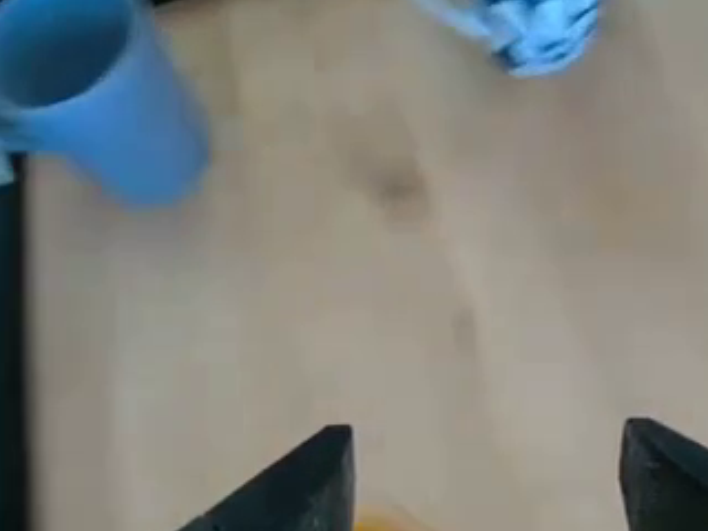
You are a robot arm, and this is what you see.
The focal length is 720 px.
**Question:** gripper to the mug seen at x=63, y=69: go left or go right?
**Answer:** left

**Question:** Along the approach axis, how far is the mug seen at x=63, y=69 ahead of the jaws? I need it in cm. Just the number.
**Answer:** 30.8

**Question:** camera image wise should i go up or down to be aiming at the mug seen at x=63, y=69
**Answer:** up

